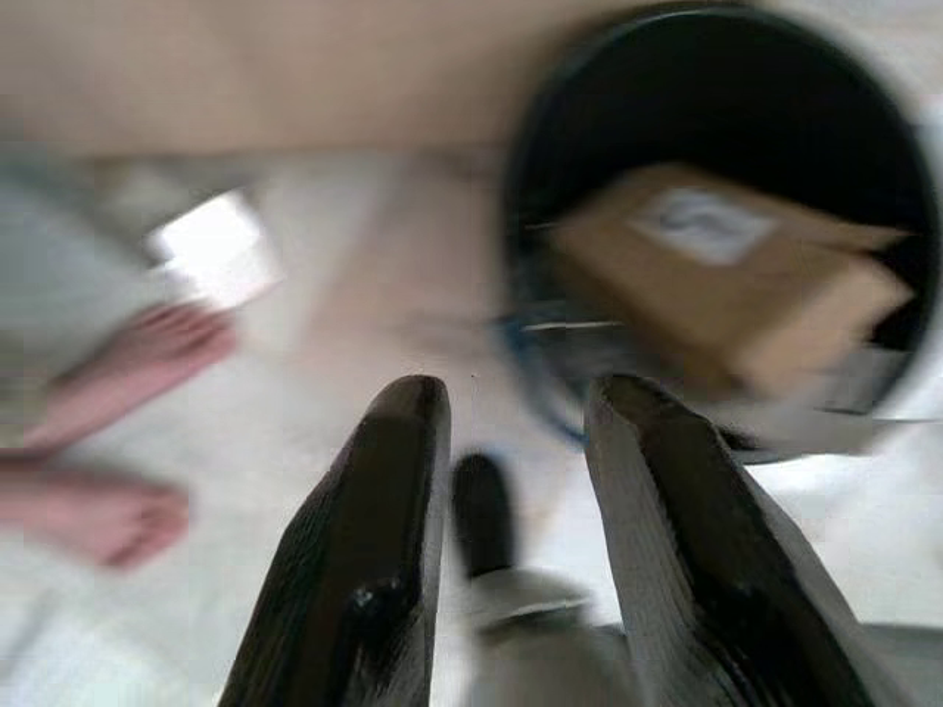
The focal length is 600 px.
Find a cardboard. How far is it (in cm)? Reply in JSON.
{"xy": [752, 287], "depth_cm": 40.3}
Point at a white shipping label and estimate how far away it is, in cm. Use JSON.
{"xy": [699, 221], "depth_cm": 46.6}
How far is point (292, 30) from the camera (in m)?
0.390
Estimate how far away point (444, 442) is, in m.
0.081
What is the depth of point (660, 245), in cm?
46.8
